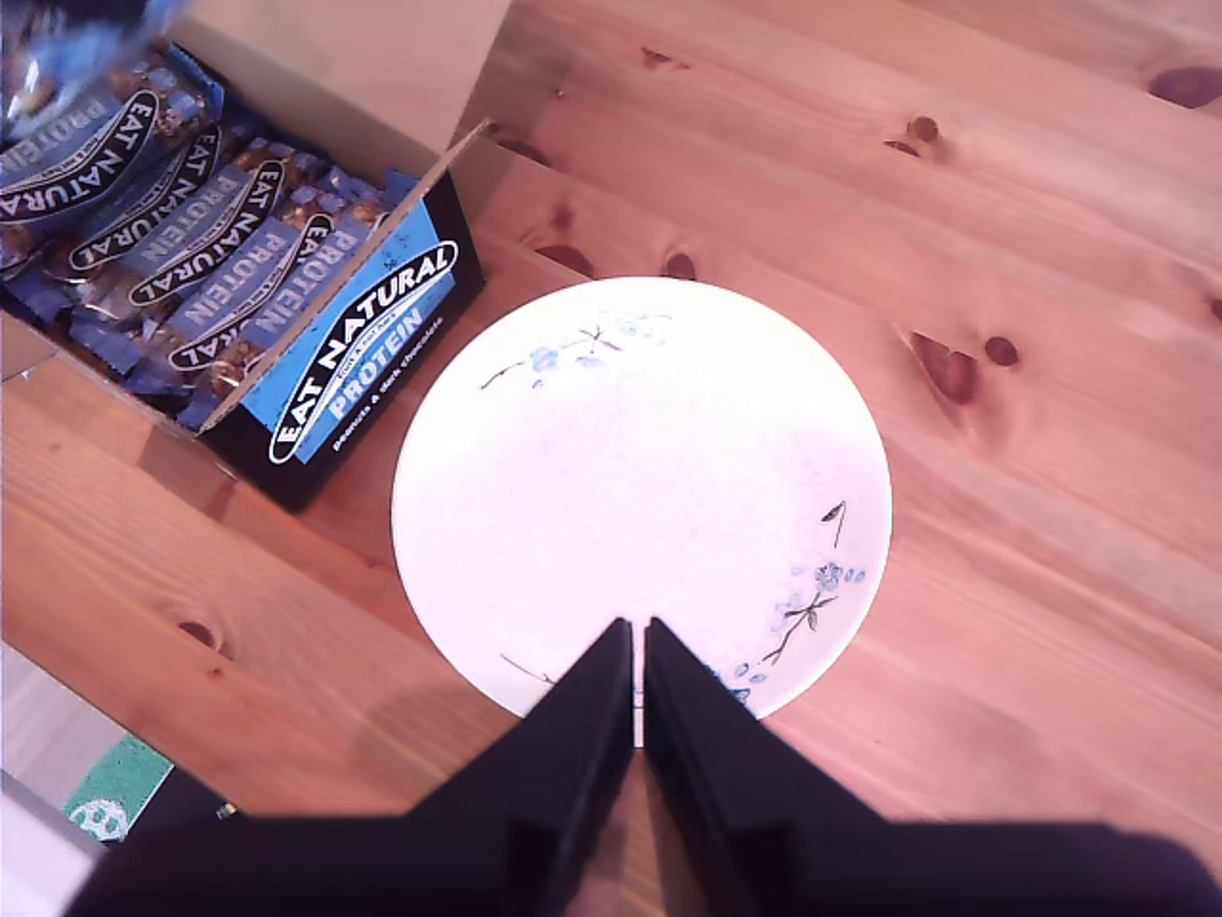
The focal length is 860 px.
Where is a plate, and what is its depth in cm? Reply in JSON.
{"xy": [642, 449], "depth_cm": 37.2}
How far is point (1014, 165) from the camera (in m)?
0.430
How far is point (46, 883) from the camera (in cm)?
30.7
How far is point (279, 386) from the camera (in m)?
0.315
